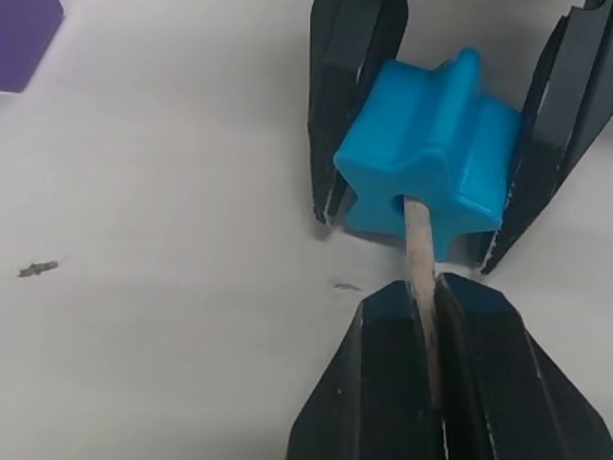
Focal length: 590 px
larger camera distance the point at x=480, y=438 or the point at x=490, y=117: The point at x=490, y=117.
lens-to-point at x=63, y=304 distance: 0.119 meters.
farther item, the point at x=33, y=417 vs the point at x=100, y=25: The point at x=100, y=25.
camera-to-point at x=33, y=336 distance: 0.116 meters.
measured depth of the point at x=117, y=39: 0.159 meters.
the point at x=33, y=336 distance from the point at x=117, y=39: 0.082 meters.
